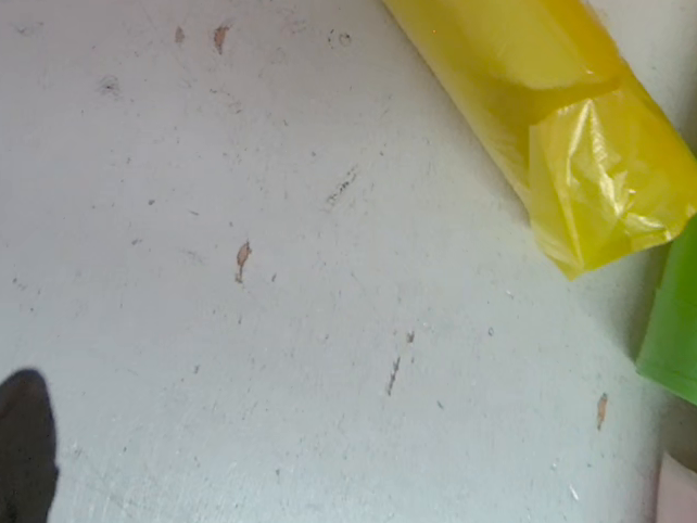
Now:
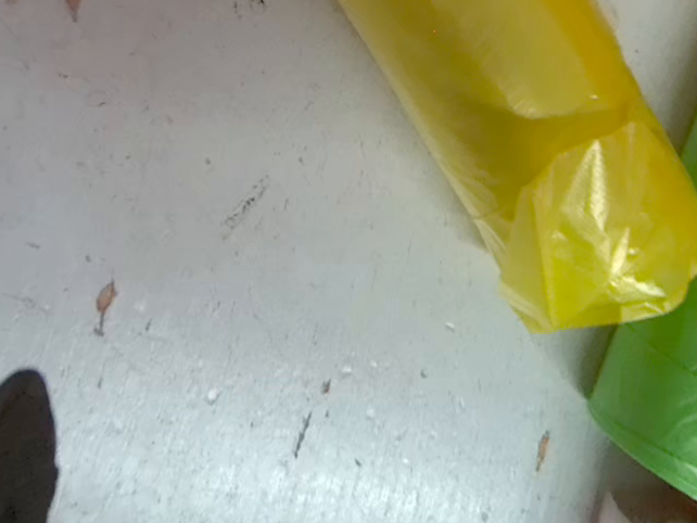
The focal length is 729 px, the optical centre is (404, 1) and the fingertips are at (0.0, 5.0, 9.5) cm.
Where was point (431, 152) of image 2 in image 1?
[481, 143]
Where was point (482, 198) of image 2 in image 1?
[513, 159]
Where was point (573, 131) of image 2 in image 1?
[572, 96]
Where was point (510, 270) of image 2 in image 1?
[538, 213]
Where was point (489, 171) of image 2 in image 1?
[511, 133]
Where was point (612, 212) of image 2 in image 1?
[612, 160]
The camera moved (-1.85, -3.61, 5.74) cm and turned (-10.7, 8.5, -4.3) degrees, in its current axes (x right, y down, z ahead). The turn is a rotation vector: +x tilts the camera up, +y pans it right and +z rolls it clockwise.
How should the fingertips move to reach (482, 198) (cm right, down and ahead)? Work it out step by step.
Same point in image 1: (513, 159)
Lens distortion: small
Corrected for the turn = (513, 159) rotated by (10.7, -8.5, 4.3) degrees = (396, 23)
Disparity in y = 23 - 198 = -175 px
Pixels from centre = 23 - 1 = 22 px
Depth = (focal length * move down - pixels from centre * move ahead) / disparity = (729 * (-3.61) - 22 * 5.74) / (-175) = (-2631.69 - 126.28) / (-175) = -2757.97 / (-175) = 15.8 cm
Right of the camera ~ 1.7 cm
Down from the camera ~ 4.0 cm
Offset = (right, down, depth) - fingertips = (1.7, 4.0, 15.8) - (0.0, 5.0, 9.5) = (1.7, -1.0, 6.3) cm
Would the fingertips close on that exact spot? no
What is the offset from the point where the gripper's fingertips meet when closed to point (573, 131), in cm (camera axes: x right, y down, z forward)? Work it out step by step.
Same point in image 1: (572, 96)
Lens distortion: small
Corrected for the turn = (572, 96) rotated by (10.7, -8.5, 4.3) degrees = (458, -33)
Disparity in y = -33 - 131 = -164 px
Pixels from centre = -33 - 1 = -34 px
Depth = (focal length * move down - pixels from centre * move ahead) / disparity = (729 * (-3.61) - (-34) * 5.74) / (-164) = (-2631.69 - (-195.16)) / (-164) = -2436.53 / (-164) = 14.9 cm
Right of the camera ~ 3.5 cm
Down from the camera ~ 2.5 cm
Offset = (right, down, depth) - fingertips = (3.5, 2.5, 14.9) - (0.0, 5.0, 9.5) = (3.5, -2.5, 5.4) cm
Would the fingertips close on that exact spot? no
